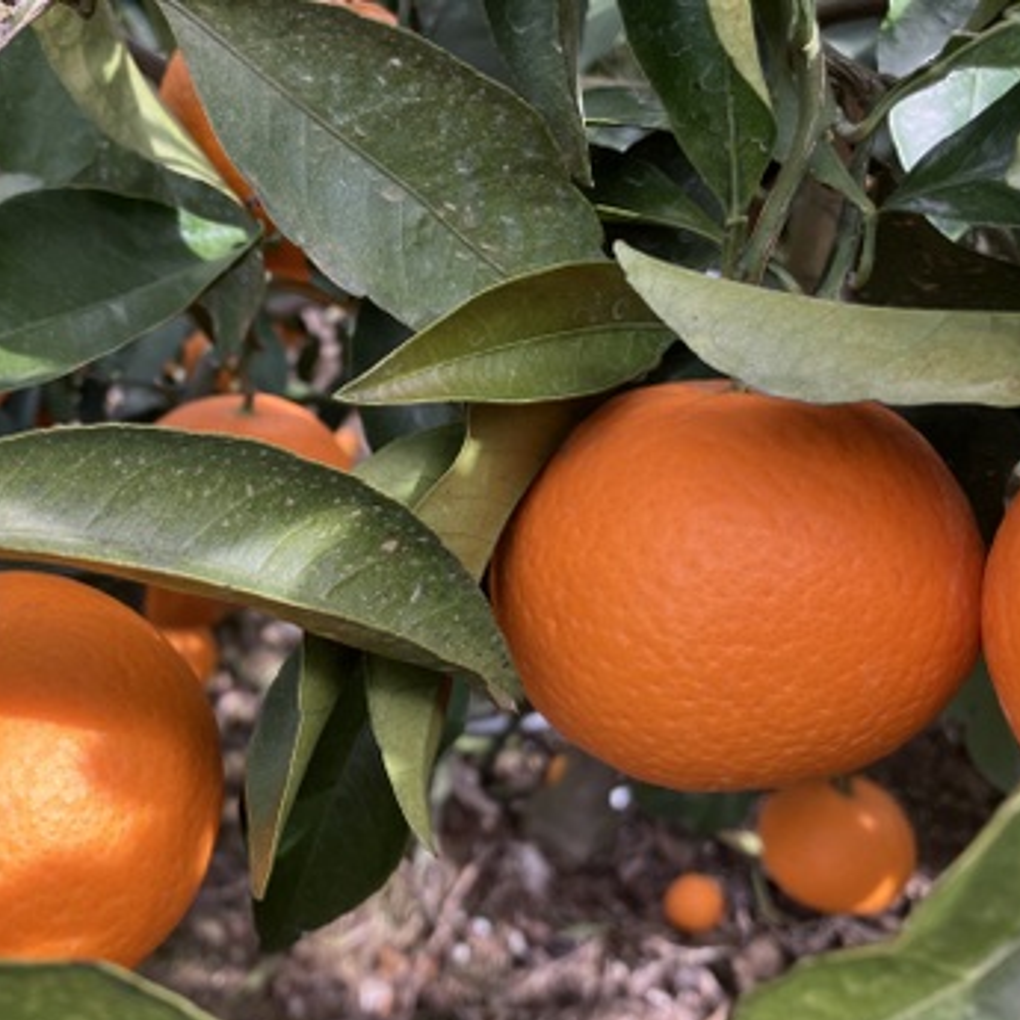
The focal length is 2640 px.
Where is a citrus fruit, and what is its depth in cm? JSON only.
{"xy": [740, 583], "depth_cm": 38.5}
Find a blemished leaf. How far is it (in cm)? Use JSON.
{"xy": [202, 533], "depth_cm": 38.4}
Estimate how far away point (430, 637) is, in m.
0.386
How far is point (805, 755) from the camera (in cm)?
40.4
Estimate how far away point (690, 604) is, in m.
0.386
